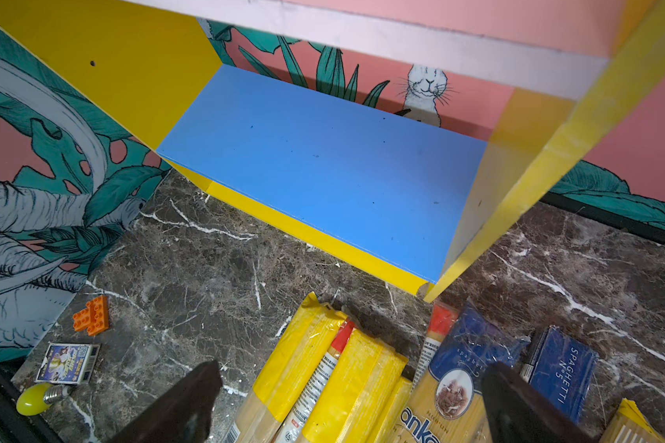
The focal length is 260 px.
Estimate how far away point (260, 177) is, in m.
0.400
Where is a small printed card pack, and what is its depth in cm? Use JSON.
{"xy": [67, 358], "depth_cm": 47.1}
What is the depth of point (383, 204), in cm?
35.4
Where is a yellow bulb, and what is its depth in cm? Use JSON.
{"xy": [37, 402], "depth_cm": 43.7}
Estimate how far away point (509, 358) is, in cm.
32.1
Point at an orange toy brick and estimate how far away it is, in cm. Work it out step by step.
Pixel: (97, 315)
Endpoints: (89, 301), (92, 335)
Apparent size = sqrt((92 - 89)^2 + (335 - 301)^2) = 34 px
Actual size ≈ 6.2 cm
Depth = focal length * actual size / apparent size = 260 * 6.2 / 34 = 47.4 cm
